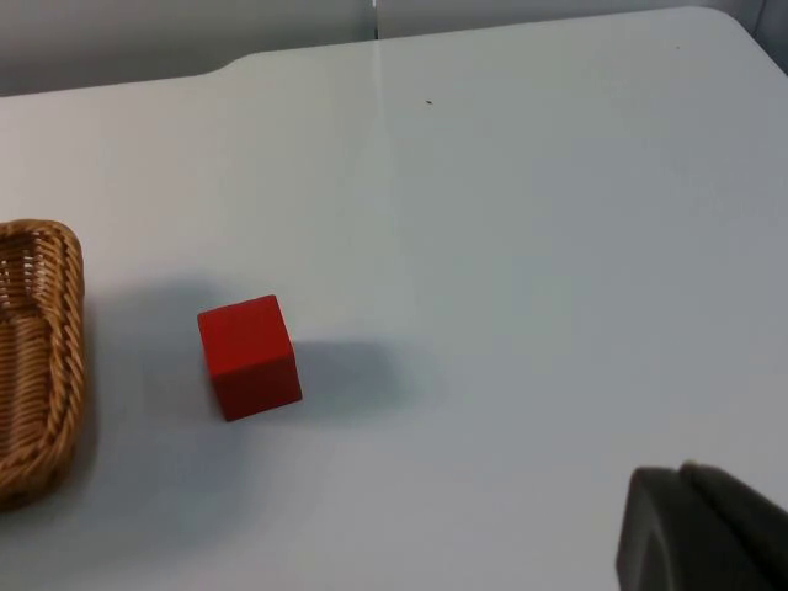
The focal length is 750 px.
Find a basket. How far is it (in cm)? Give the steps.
Position in the image: (37, 357)
Edges: (43, 221), (43, 494)
Apparent span = 494 − 221 = 273 px
Real span ≈ 17.5 cm
Distance = focal length × real span ÷ apparent span = 750 × 17.5 ÷ 273 = 48.1 cm
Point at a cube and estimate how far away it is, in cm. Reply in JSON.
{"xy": [249, 355], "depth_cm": 43.2}
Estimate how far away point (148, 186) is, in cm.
61.8
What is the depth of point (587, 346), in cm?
49.1
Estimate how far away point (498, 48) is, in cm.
73.8
